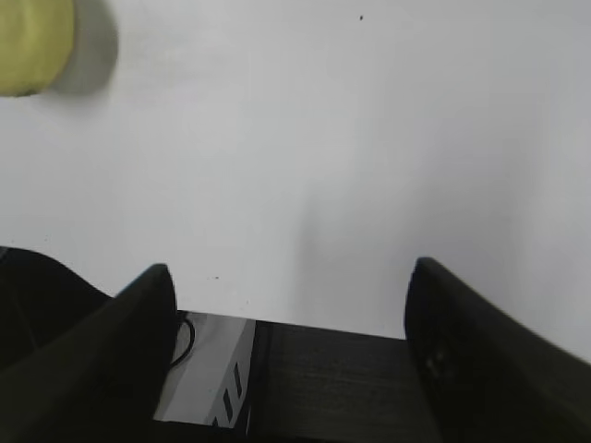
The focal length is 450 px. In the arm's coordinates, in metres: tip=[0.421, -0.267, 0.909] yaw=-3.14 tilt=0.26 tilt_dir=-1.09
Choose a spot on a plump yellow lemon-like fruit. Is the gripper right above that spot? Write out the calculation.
Plump yellow lemon-like fruit: at (32, 41)
Going straight down, the gripper lands at: (318, 202)
Offset right in the picture ≈ -0.132 m
Offset up in the picture ≈ 0.081 m
Picture right, in the arm's axes = (cos(yaw), sin(yaw)) = (cos(-3.14), sin(-3.14)) = (-1.000, -0.002)
Picture up, in the arm's axes = (-sin(yaw), cos(yaw)) = (0.002, -1.000)
Move = offset right × picture right + offset up × picture up = -0.132 × (-1.000, -0.002) + 0.081 × (0.002, -1.000) = (0.132, -0.081) m
Target = tip + move = (0.421, -0.267) + (0.132, -0.081) = (0.553, -0.348) m
Distance to move = √(0.132² + (-0.081)²) = 0.155 m
Lined up (within 0.02 m)? 0.155 ≥ 0.02, so no
